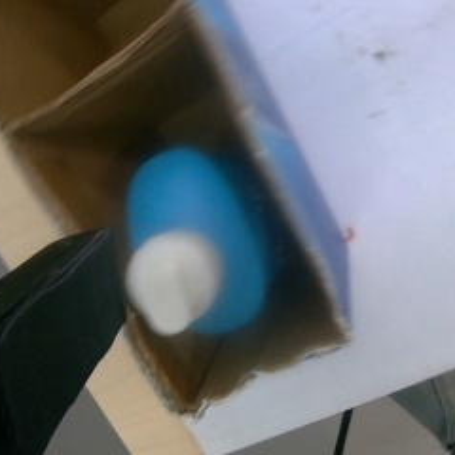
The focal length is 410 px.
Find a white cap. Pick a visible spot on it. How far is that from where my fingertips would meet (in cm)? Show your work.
Where the fingertips would meet: pixel (320, 251), depth ≈ 11.2 cm
White cap: pixel (175, 264), depth ≈ 14.7 cm
Forward = object depth − fingertip depth = 14.7 − 11.2 = 3.5 cm
Right of the fingertips ≈ -4.8 cm
Down from the fingertips ≈ 0.7 cm
Distance = √(forward² + right² + down²) = √(3.5² + (-4.8)² + 0.7²) = 6.0 cm
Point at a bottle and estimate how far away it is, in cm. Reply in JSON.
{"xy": [203, 268], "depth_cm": 15.2}
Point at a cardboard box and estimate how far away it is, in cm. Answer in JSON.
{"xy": [112, 80], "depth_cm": 17.5}
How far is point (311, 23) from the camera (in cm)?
30.2
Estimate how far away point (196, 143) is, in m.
0.328
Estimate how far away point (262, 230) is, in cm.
19.1
